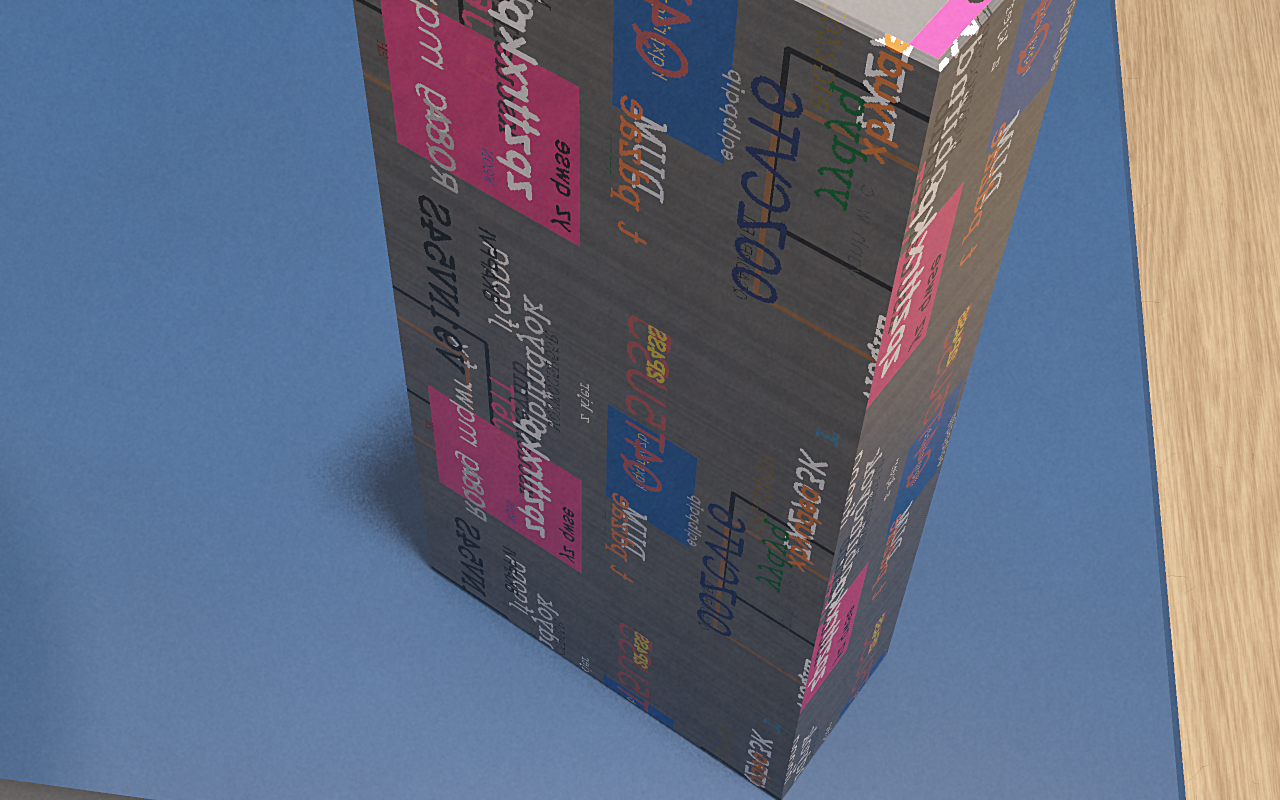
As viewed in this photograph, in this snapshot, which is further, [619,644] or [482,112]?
[619,644]

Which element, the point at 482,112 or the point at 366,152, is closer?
the point at 482,112

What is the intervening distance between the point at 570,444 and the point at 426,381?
33 millimetres

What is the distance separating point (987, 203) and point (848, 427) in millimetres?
35

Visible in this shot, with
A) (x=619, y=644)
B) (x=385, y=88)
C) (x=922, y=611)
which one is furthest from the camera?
(x=922, y=611)

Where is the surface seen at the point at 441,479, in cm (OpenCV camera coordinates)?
(-3.7, 1.5, 33.8)

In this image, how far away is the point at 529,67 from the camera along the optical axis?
23.2 centimetres

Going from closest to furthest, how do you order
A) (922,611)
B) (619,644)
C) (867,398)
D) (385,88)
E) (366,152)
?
(867,398)
(385,88)
(619,644)
(922,611)
(366,152)

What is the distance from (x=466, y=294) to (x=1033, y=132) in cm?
9.3

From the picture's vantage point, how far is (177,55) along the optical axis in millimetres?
458

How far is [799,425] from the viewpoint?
25.1cm

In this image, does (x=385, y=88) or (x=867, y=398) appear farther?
(x=385, y=88)

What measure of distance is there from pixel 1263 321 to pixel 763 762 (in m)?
1.095

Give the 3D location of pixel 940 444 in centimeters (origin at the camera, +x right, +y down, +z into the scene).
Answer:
(5.0, 0.7, 29.6)

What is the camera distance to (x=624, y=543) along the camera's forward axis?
0.309 meters

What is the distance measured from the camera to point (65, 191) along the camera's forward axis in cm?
43.0

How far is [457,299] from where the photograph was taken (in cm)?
28.6

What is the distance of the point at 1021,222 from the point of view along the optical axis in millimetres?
432

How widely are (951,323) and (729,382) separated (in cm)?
3.3

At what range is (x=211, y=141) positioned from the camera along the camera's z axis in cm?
44.1

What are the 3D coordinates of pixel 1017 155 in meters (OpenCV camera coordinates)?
(0.050, -0.032, 0.238)

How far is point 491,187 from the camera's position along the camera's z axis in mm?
257

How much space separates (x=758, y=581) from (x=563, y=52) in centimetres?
10.1
